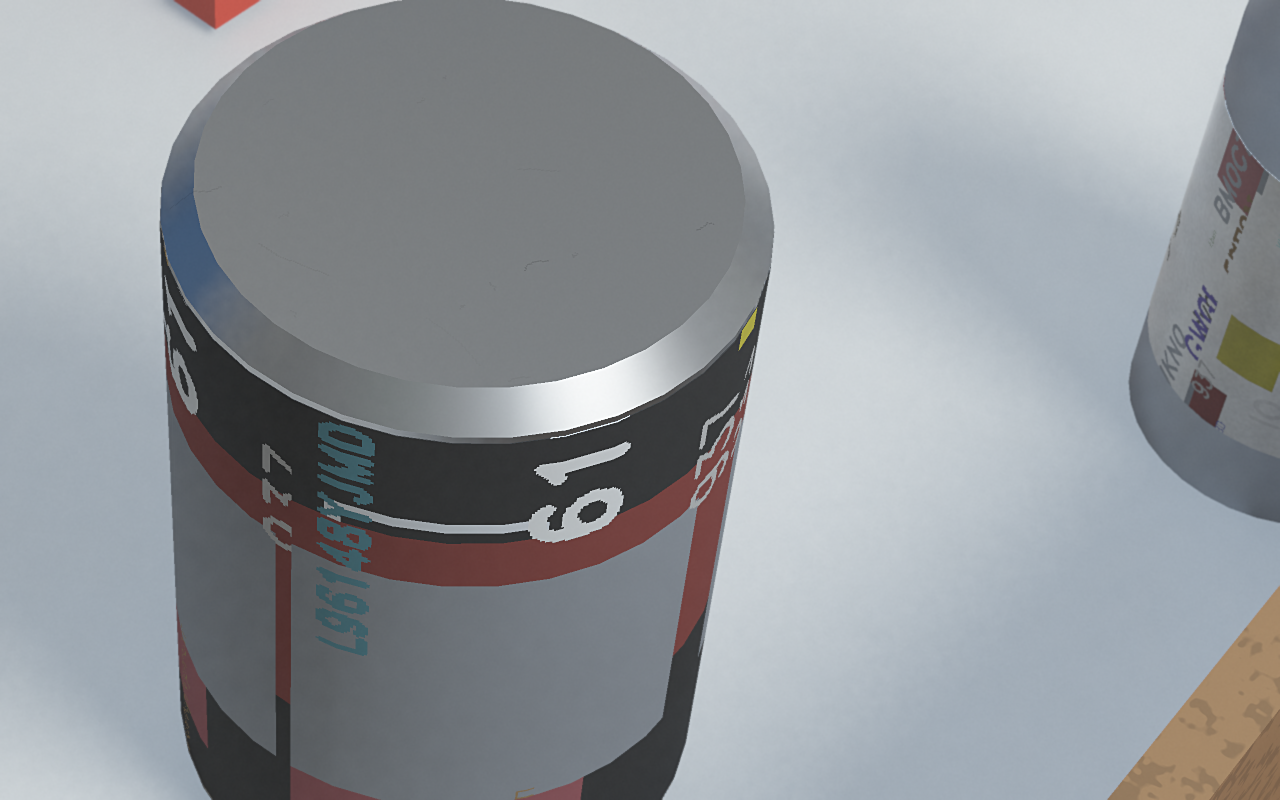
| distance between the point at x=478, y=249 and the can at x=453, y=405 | 0.9 inches. |
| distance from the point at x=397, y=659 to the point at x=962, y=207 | 7.3 inches. |
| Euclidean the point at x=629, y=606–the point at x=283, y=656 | 1.7 inches. |
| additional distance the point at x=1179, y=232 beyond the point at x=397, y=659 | 3.9 inches. |
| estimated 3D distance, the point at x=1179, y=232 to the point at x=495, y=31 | 5.5 inches. |
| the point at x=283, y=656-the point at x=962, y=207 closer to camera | The point at x=283, y=656. |
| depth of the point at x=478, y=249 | 13.8 inches. |
